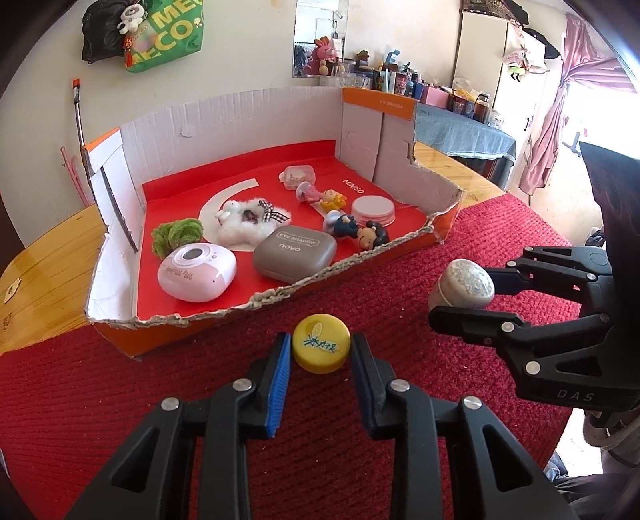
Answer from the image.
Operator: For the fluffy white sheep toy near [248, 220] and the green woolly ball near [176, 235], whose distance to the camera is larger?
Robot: The fluffy white sheep toy
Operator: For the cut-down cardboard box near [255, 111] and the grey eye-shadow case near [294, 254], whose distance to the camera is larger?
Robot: The cut-down cardboard box
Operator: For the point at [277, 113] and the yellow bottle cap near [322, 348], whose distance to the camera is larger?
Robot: The point at [277, 113]
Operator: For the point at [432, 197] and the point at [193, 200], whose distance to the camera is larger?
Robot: The point at [193, 200]
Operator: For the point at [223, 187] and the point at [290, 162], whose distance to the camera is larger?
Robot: The point at [290, 162]
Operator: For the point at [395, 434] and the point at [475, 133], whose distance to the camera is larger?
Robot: The point at [475, 133]
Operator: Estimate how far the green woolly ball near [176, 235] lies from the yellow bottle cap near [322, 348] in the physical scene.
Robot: 13.3 centimeters
